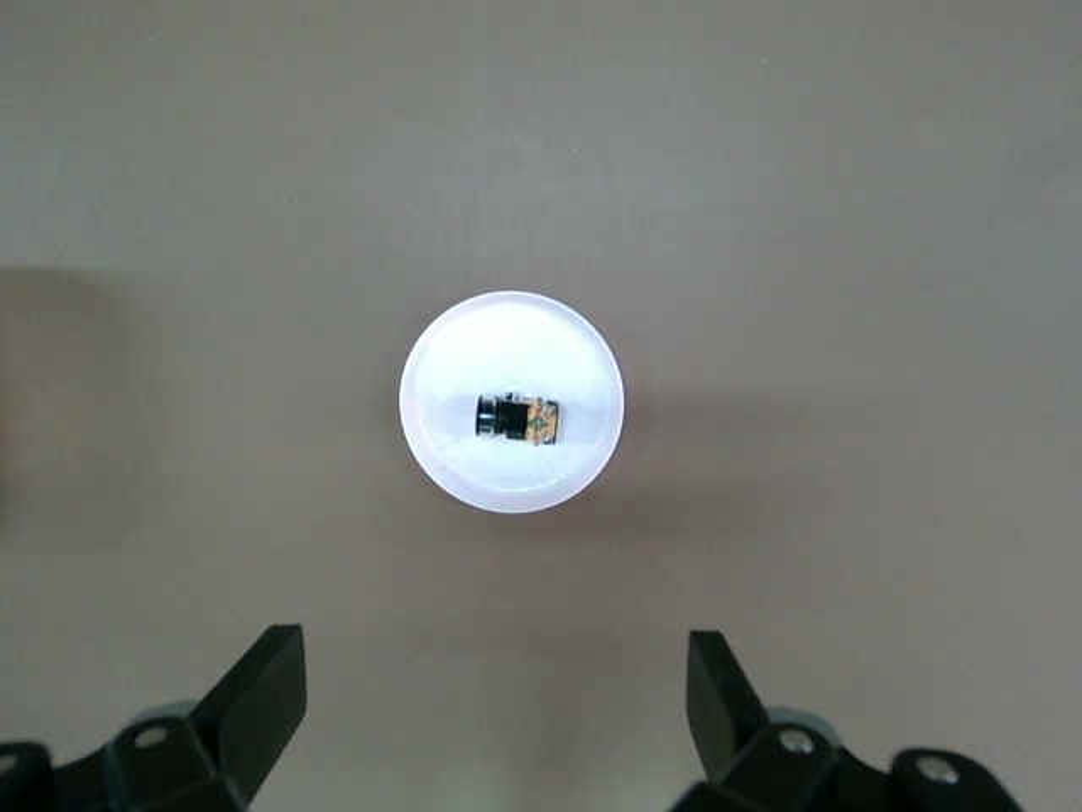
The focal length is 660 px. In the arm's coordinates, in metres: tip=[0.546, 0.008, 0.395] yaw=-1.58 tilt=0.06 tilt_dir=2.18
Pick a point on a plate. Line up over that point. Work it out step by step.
Plate: pixel (509, 481)
Going straight down, the gripper lands at: (551, 413)
Gap right in the image ~ -0.036 m
Gap up in the image ~ -0.062 m
Image right, in the arm's axes = (cos(yaw), sin(yaw)) = (cos(-1.58), sin(-1.58)) = (-0.009, -1.000)
Image up, in the arm's axes = (-sin(yaw), cos(yaw)) = (1.000, -0.009)
Move = gap right * image right + gap up * image up = -0.036 * (-0.009, -1.000) + (-0.062) * (1.000, -0.009) = (-0.062, 0.037) m
Goal = tip + move = (0.546, 0.008) + (-0.062, 0.037) = (0.484, 0.045) m
Length of the move = sqrt((-0.062)**2 + 0.037**2) = 0.072 m
Lined up already (within 0.02 m)? 0.072 >= 0.02, so no
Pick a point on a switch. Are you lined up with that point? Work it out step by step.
Switch: pixel (516, 415)
Going straight down, the gripper lands at: (551, 413)
Gap right in the image ~ -0.028 m
Gap up in the image ~ 0.000 m
Image right, in the arm's axes = (cos(yaw), sin(yaw)) = (cos(-1.58), sin(-1.58)) = (-0.009, -1.000)
Image up, in the arm's axes = (-sin(yaw), cos(yaw)) = (1.000, -0.009)
Move = gap right * image right + gap up * image up = -0.028 * (-0.009, -1.000) + 0.000 * (1.000, -0.009) = (0.000, 0.028) m
Goal = tip + move = (0.546, 0.008) + (0.000, 0.028) = (0.546, 0.036) m
Length of the move = sqrt(0.000**2 + 0.028**2) = 0.028 m
Lined up (within 0.02 m)? 0.028 >= 0.02, so no
